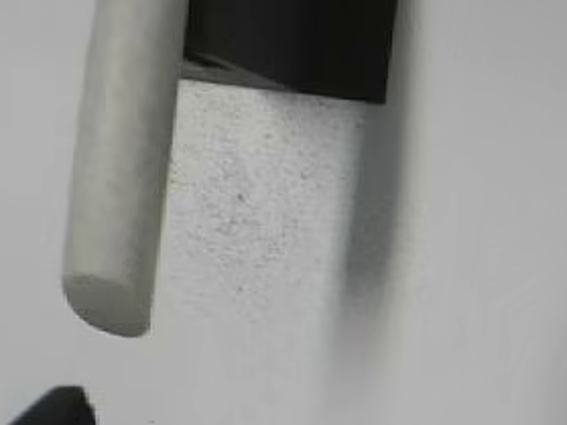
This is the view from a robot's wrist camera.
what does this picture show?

a pale rounded rod and a dark block in front of a whitish surface with small dark specks on it, plus a bit of something dark in the bottom left corner.

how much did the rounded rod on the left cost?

i can't tell what it cost from a photo.

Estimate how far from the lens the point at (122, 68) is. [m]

0.215 m.

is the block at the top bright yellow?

no, it's black

